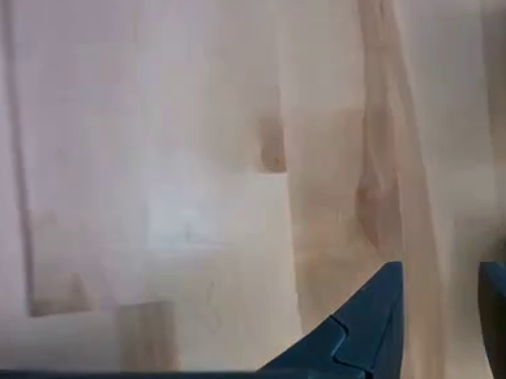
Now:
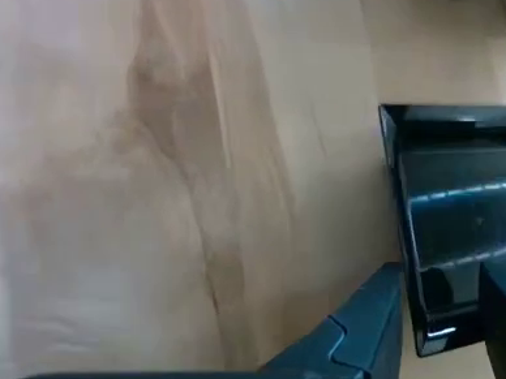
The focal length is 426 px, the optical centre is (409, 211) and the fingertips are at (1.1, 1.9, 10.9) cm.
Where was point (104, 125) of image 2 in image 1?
[342, 227]
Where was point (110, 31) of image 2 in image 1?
[346, 168]
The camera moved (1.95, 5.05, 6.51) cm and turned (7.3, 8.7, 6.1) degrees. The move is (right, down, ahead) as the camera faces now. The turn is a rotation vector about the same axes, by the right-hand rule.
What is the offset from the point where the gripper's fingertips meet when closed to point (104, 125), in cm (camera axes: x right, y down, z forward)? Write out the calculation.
Same point in image 1: (342, 227)
Lens distortion: small
Without the rotation = (342, 227) rotated by (-7.3, -8.7, -6.1) degrees = (277, 295)
Disparity in x = 277 − 104 = 173 px
Pixels from centre = 277 − 409 = -132 px
Depth = (focal length × move right − pixels from centre × move ahead) ÷ disparity = (426 × 1.95 − (-132) × 6.51) ÷ 173 = (830.7 − (-859.32)) ÷ 173 = 1690.02 ÷ 173 = 9.8 cm
Right of the camera = (x − centre x) × depth ÷ focal length = (104 − 409) × 9.8 ÷ 426 = -7.0 cm
Down from the camera = (y − centre y) × depth ÷ focal length = (125 − 211) × 9.8 ÷ 426 = -2.0 cm
Offset = (right, down, depth) − fingertips = (-7.0, -2.0, 9.8) − (1.1, 1.9, 10.9) = (-8.1, -3.9, -1.1) cm
Would the fingertips close on that exact spot? no
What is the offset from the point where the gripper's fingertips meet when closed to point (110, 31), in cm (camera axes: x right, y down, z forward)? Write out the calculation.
Same point in image 1: (346, 168)
Lens distortion: small
Without the rotation = (346, 168) rotated by (-7.3, -8.7, -6.1) degrees = (277, 233)
Disparity in y = 233 − 31 = 202 px
Pixels from centre = 233 − 211 = 22 px
Depth = (focal length × move down − pixels from centre × move ahead) ÷ disparity = (426 × 5.05 − 22 × 6.51) ÷ 202 = (2151.3 − 143.22) ÷ 202 = 2008.08 ÷ 202 = 9.9 cm
Right of the camera = (x − centre x) × depth ÷ focal length = (110 − 409) × 9.9 ÷ 426 = -6.9 cm
Down from the camera = (y − centre y) × depth ÷ focal length = (31 − 211) × 9.9 ÷ 426 = -4.2 cm
Offset = (right, down, depth) − fingertips = (-6.9, -4.2, 9.9) − (1.1, 1.9, 10.9) = (-8.0, -6.1, -1.0) cm
Would the fingertips close on that exact spot? no
